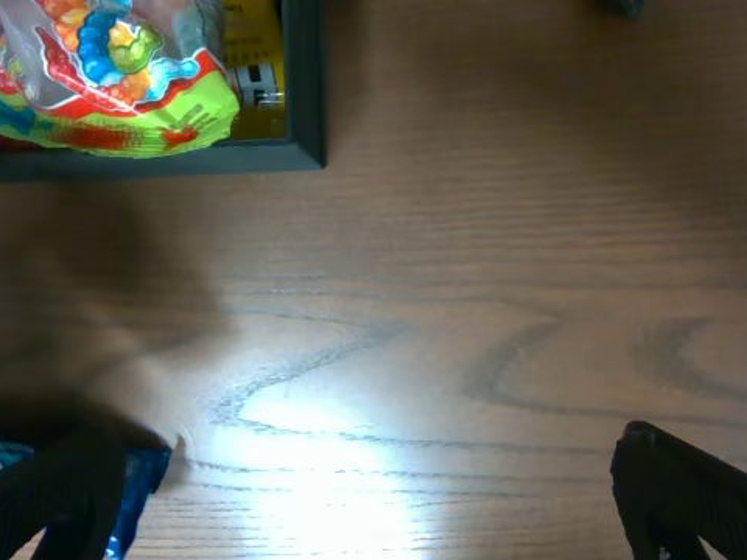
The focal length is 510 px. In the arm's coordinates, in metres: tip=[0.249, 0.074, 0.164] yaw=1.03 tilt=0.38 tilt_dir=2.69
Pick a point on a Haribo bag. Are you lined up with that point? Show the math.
Haribo bag: at (95, 80)
Going straight down, the gripper lands at: (380, 327)
Gap right in the image ≈ -0.094 m
Gap up in the image ≈ 0.099 m
Image right, in the arm's axes = (cos(yaw), sin(yaw)) = (cos(1.03), sin(1.03)) = (0.515, 0.857)
Image up, in the arm's axes = (-sin(yaw), cos(yaw)) = (-0.857, 0.515)
Move = gap right × image right + gap up × image up = -0.094 × (0.515, 0.857) + 0.099 × (-0.857, 0.515) = (-0.133, -0.030) m
Goal = tip + move = (0.249, 0.074) + (-0.133, -0.030) = (0.116, 0.044) m
Length of the move = √((-0.133)² + (-0.030)²) = 0.136 m
Lined up (within 0.02 m)? 0.136 ≥ 0.02, so no
